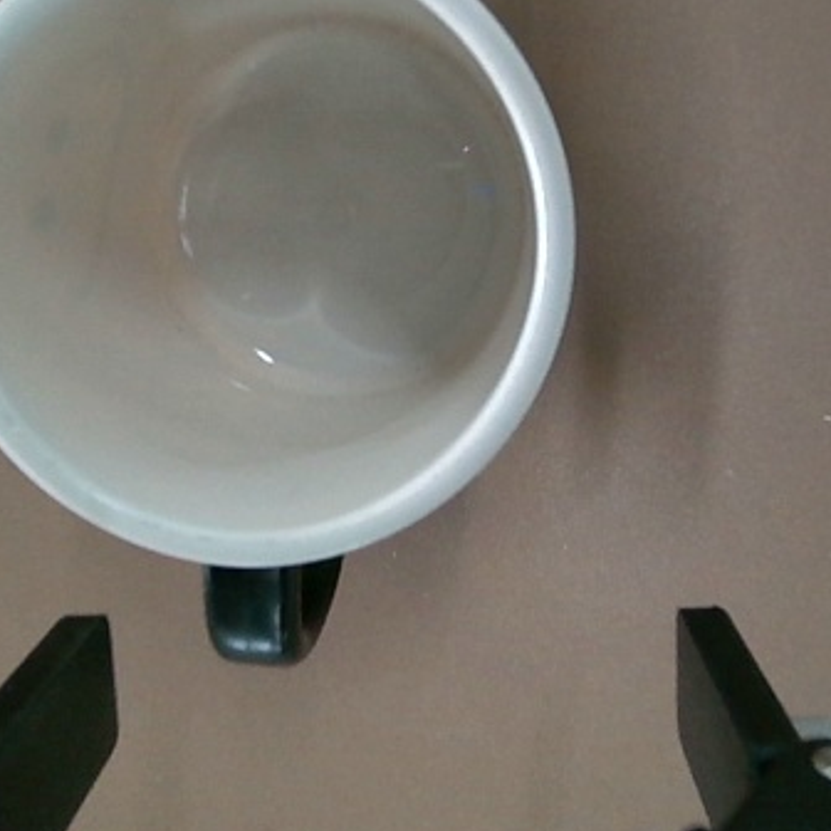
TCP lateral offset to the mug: 1.5 inches to the left.
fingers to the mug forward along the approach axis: 2.6 inches.
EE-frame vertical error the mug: 2.5 inches up.
